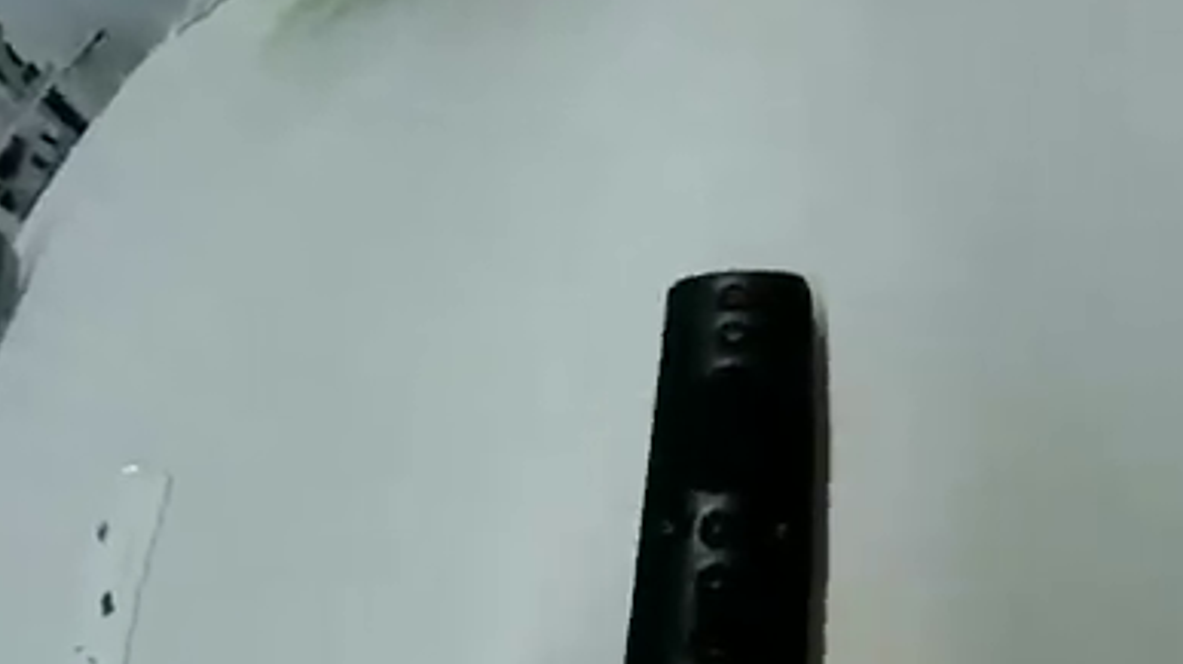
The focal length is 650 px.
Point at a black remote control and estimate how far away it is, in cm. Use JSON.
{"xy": [719, 610], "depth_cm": 12.5}
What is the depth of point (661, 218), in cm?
20.2
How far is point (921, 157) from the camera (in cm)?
19.0
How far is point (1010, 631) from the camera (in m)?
0.12
